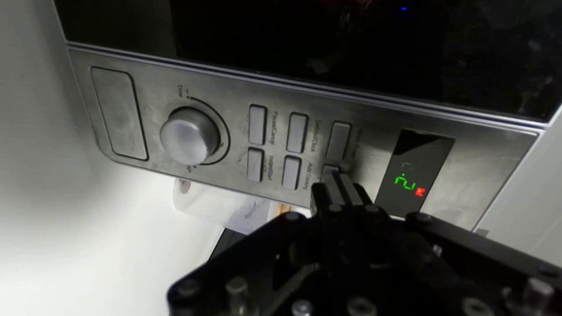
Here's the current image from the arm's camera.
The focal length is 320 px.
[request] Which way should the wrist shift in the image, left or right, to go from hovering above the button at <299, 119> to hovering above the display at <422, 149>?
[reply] Right.
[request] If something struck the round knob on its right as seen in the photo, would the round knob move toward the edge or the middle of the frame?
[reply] The edge.
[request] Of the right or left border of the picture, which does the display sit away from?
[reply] Left.
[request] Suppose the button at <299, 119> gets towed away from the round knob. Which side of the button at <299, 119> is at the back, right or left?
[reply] Left.
